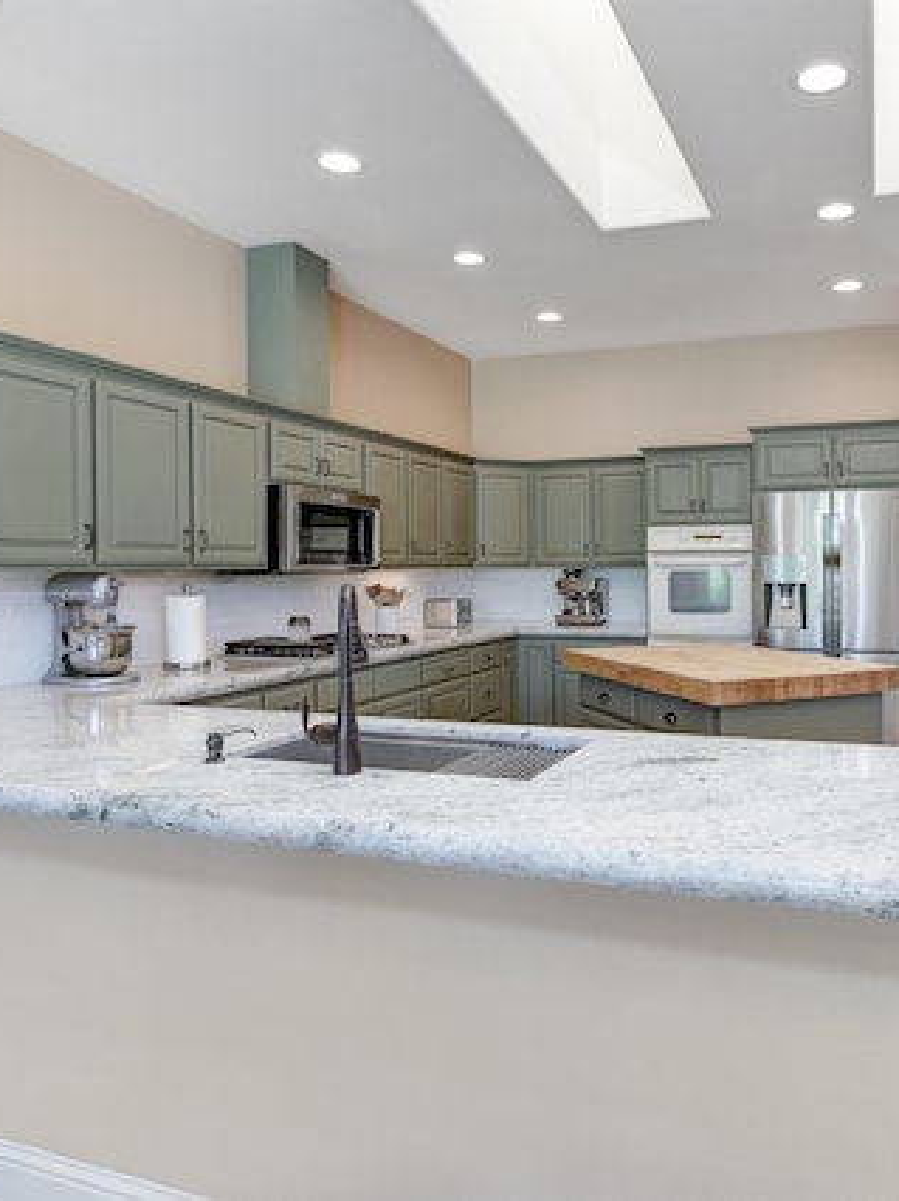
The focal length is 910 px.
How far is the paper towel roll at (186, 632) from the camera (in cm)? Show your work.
Endpoints: (185, 593), (186, 670)
Actual size ≈ 31.7 cm
Size in the image = √((186 - 185)² + (670 - 593)²) = 77 px
Depth = focal length × actual size / size in the image = 910 × 31.7 / 77 = 374.6 cm
